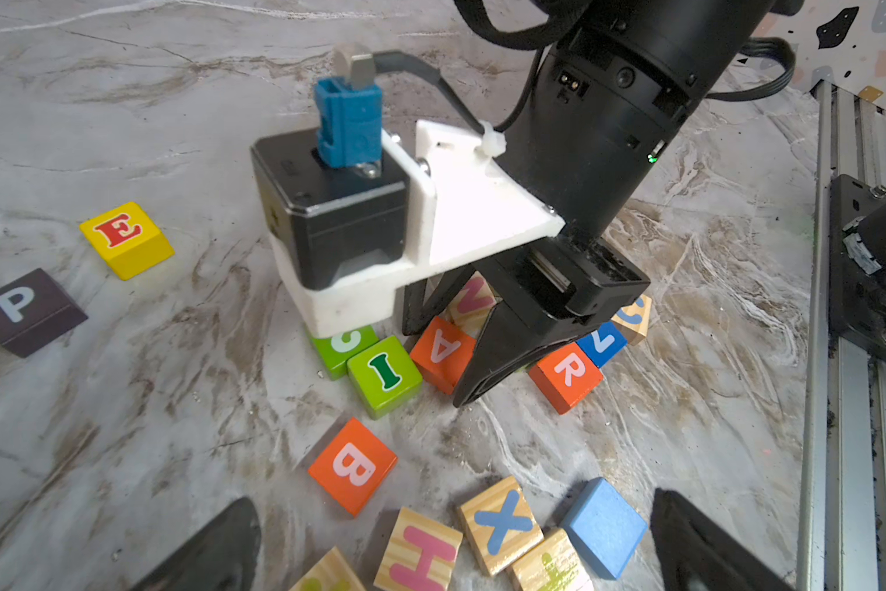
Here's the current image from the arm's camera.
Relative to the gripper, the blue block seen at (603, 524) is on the right.
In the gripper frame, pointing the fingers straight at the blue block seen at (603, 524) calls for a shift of 69 mm right and 89 mm down.
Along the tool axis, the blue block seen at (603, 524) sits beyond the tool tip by 58 mm.
